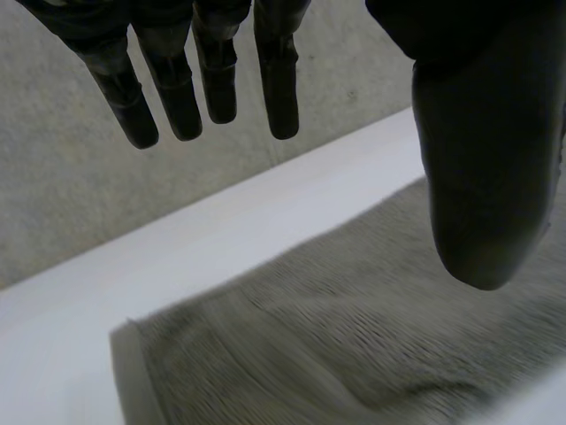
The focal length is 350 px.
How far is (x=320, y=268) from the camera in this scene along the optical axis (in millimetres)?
361

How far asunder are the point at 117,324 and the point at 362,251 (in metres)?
0.270

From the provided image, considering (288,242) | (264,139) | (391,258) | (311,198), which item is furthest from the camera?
(264,139)

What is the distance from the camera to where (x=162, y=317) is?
0.354 meters

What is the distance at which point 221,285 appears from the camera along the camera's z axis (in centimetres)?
37.5

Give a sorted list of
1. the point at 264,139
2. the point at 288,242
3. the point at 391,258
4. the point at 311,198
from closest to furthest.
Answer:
the point at 391,258 < the point at 288,242 < the point at 311,198 < the point at 264,139

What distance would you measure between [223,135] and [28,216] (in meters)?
0.320

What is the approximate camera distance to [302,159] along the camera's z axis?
670 millimetres

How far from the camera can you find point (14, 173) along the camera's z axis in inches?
18.90

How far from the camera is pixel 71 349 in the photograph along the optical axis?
1.134 feet

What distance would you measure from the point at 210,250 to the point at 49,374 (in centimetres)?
20.7

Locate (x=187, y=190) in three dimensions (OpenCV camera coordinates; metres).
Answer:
(-0.168, -0.043, 0.602)

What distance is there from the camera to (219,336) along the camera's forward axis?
310mm

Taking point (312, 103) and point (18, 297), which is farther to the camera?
point (312, 103)

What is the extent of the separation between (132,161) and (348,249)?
1.231 feet

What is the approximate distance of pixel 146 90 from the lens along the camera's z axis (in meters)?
0.535

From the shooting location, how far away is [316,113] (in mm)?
691

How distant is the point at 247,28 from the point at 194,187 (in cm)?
28.5

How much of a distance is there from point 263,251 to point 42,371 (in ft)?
0.814

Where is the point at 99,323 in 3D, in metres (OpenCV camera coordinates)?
(-0.199, 0.117, 0.372)

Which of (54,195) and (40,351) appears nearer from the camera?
(40,351)

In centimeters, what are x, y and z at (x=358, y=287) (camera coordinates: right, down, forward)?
(7.0, 6.8, 32.6)

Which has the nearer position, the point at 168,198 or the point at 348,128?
the point at 168,198
